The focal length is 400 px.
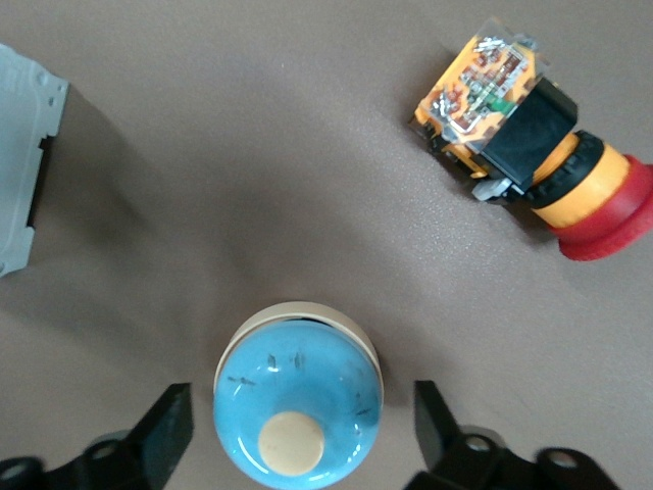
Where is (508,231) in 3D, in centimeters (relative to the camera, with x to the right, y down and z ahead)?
(6.7, -0.6, 14.8)

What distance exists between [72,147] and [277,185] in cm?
7.6

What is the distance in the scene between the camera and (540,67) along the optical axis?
0.115m

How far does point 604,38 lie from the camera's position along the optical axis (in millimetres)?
137

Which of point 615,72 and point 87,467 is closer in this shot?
point 87,467

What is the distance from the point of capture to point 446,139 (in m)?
0.124

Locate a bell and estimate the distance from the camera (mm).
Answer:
(298,403), 121 mm

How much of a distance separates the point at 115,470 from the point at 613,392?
17.8 cm

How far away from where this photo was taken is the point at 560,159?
0.119 m

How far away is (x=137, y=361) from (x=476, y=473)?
128 mm

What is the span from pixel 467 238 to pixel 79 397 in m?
0.166

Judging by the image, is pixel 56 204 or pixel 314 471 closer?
pixel 314 471

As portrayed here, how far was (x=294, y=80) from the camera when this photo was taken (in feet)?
0.458

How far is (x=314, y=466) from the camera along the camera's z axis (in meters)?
0.122

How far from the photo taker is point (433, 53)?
0.138m

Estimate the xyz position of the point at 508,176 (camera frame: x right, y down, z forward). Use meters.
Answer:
(0.054, -0.021, 0.118)

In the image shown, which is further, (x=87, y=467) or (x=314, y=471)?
(x=314, y=471)

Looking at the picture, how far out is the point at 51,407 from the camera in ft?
0.519
